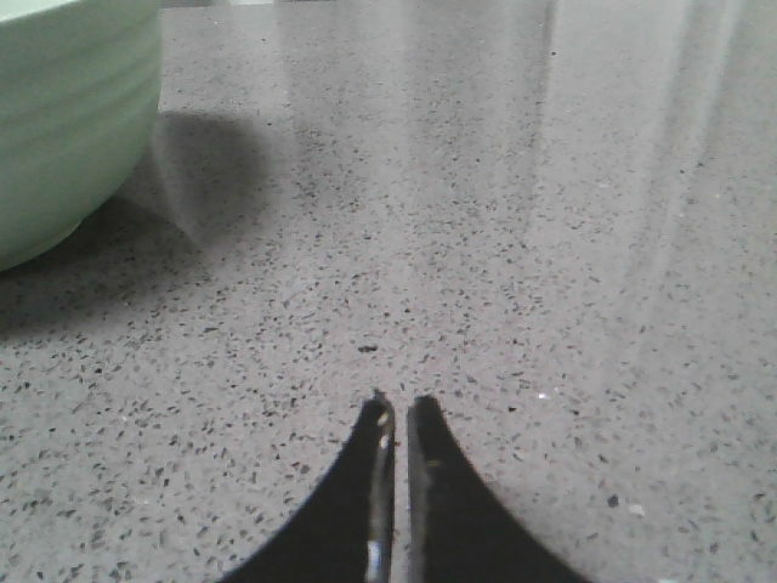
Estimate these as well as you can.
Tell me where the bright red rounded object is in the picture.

The rounded object at the upper left is pale green, not red.

gripper to the bowl near [61, 122]: go left or go right?

left

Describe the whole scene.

A grey speckled surface fills most of the view, with soft reflections toward the back. Part of a pale green, rounded object sits at the upper left and casts a shadow. Two dark gripper fingers reach in from the bottom.

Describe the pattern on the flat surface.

Small dark and light speckles

How far ahead of the fingertips is the bowl near [61, 122], measured along the gripper's pointing direction? Roughly is fine.

9cm

